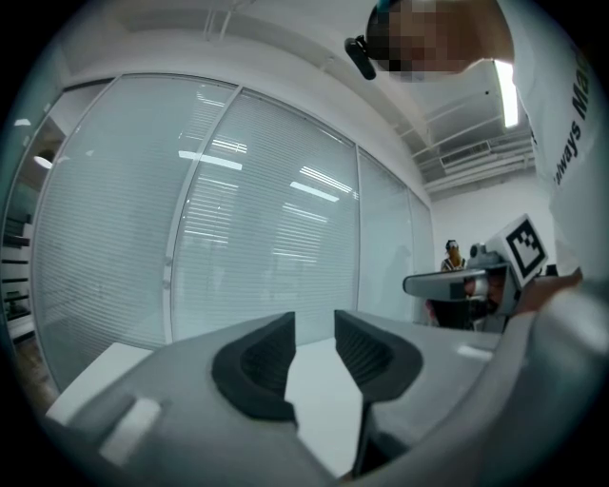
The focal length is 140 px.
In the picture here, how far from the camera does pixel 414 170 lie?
92.29 inches

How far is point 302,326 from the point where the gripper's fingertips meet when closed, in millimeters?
894

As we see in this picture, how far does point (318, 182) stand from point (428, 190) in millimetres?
3149

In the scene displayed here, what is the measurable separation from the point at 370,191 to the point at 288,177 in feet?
3.037

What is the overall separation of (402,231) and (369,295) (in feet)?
3.403

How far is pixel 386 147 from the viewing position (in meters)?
1.780

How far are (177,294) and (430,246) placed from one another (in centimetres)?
363.3

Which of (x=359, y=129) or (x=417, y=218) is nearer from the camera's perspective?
(x=359, y=129)

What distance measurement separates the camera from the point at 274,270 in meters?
0.816

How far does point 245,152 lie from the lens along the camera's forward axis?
0.774m

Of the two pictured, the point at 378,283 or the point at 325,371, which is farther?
the point at 378,283

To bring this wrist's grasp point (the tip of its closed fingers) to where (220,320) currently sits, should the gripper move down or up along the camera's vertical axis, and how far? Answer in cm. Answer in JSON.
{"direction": "down", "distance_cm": 35.1}

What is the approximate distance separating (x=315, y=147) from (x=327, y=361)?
152.5 centimetres

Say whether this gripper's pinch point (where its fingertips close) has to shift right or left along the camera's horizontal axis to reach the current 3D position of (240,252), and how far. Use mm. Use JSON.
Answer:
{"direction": "left", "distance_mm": 364}

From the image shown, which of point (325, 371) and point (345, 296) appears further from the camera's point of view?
point (345, 296)

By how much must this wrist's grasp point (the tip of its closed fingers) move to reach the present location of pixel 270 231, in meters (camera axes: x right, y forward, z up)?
(-0.219, 0.720, 0.118)

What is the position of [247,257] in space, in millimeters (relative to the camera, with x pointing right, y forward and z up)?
(-320, 748, -81)

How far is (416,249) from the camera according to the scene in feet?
6.300

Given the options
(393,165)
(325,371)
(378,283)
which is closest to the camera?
(325,371)

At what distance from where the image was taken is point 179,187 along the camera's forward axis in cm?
56.9

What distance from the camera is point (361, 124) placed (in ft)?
4.948

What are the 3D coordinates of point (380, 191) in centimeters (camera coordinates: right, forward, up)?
(84.6, 149.6, 58.7)

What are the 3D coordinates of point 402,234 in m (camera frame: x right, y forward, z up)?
(1.247, 1.675, 0.106)

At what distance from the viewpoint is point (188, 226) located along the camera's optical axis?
0.598 metres

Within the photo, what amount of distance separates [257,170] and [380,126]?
7.603ft

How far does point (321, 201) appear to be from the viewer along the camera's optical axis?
1.044 metres

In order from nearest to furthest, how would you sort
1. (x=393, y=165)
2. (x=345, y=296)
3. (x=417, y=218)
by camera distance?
(x=345, y=296) < (x=393, y=165) < (x=417, y=218)
